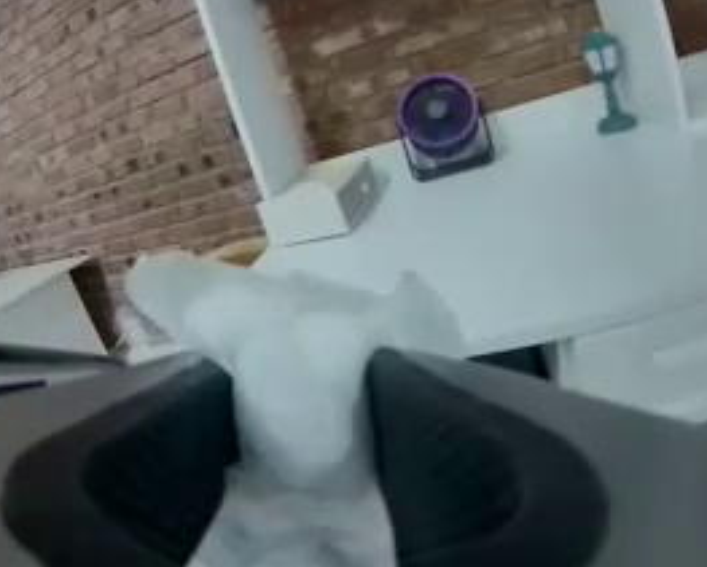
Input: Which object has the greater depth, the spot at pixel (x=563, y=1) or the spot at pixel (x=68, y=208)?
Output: the spot at pixel (x=68, y=208)
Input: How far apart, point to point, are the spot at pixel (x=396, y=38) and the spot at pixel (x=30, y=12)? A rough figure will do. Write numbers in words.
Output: one hundred eighteen centimetres
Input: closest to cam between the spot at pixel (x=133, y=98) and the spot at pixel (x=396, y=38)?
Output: the spot at pixel (x=396, y=38)
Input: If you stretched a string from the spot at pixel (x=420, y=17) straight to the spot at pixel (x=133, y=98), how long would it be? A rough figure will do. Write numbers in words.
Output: eighty-one centimetres
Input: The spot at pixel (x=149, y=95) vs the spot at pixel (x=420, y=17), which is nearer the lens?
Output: the spot at pixel (x=420, y=17)
